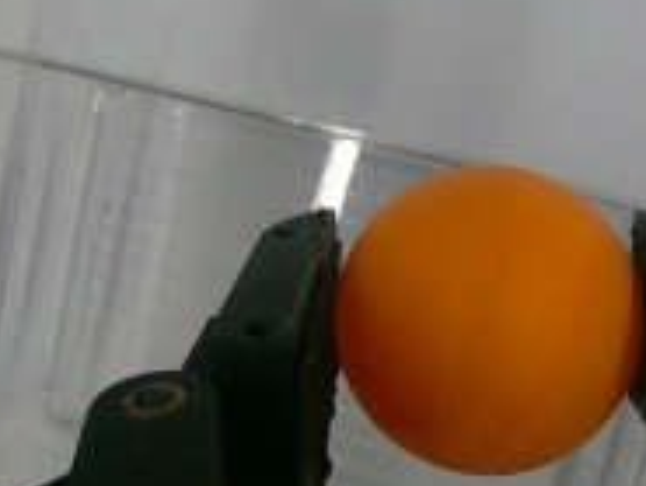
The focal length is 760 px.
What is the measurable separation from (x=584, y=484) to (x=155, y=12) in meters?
0.252

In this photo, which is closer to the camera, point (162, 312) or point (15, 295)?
point (162, 312)

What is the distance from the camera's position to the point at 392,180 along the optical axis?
0.288 m

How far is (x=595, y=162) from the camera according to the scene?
260 mm

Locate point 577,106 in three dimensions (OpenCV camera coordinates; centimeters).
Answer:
(9.1, -4.9, 26.1)

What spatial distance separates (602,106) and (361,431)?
0.155m

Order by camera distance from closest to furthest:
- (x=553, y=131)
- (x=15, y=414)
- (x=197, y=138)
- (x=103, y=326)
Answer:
(x=553, y=131)
(x=197, y=138)
(x=103, y=326)
(x=15, y=414)

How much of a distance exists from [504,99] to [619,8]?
0.167 ft

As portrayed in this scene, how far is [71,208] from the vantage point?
34.3 cm

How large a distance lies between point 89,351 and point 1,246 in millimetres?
63

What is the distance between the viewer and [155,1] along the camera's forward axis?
0.321 meters

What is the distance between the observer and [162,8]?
32.0 cm

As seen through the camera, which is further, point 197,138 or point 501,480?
point 197,138

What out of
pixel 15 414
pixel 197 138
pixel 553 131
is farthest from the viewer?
pixel 15 414

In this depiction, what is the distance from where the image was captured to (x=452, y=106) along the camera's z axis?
0.278 metres

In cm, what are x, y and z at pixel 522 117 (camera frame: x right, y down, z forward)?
(7.3, -4.6, 26.9)

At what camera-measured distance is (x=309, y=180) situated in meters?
0.301

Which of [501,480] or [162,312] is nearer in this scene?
[501,480]

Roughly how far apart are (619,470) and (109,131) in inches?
9.64

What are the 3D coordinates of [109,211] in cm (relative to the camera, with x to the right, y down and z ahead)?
(-8.9, -1.4, 33.6)

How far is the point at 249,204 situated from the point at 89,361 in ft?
0.343

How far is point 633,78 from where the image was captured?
0.253m

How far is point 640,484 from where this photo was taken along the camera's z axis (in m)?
0.263
